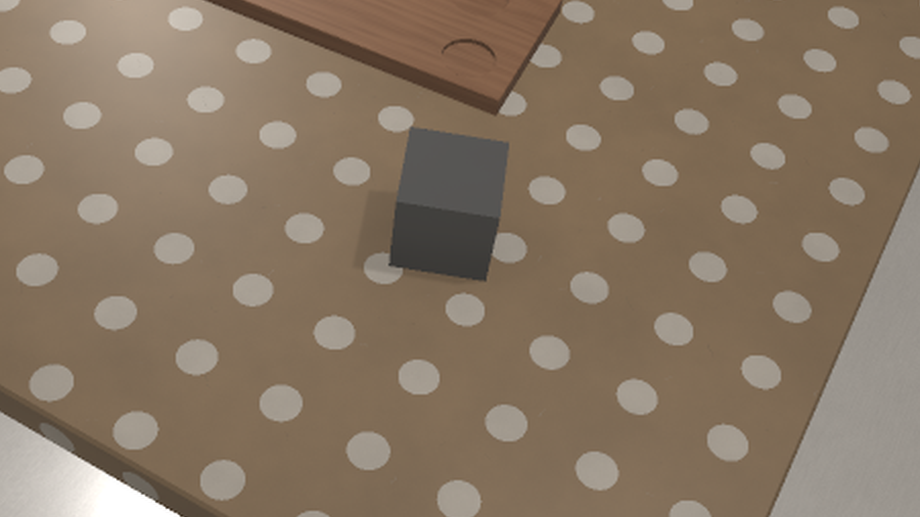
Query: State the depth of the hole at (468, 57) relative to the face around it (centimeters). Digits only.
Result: 0.3
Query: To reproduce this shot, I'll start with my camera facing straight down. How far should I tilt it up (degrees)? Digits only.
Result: 39
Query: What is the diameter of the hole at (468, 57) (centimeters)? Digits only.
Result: 3.4
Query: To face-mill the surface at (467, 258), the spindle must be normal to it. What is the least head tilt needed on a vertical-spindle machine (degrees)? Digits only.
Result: 90
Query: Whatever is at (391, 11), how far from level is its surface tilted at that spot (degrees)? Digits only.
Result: 0
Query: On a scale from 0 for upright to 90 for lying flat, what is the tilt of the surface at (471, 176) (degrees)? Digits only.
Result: 90
